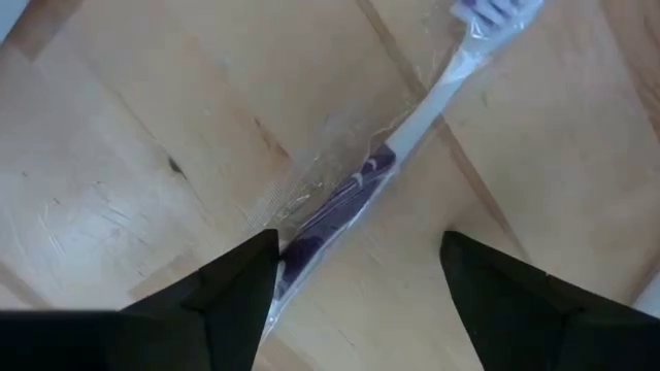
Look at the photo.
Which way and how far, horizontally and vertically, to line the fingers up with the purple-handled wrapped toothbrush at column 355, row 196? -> left: 4 mm, up: 20 mm
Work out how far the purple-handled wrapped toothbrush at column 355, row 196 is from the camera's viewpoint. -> 95 mm
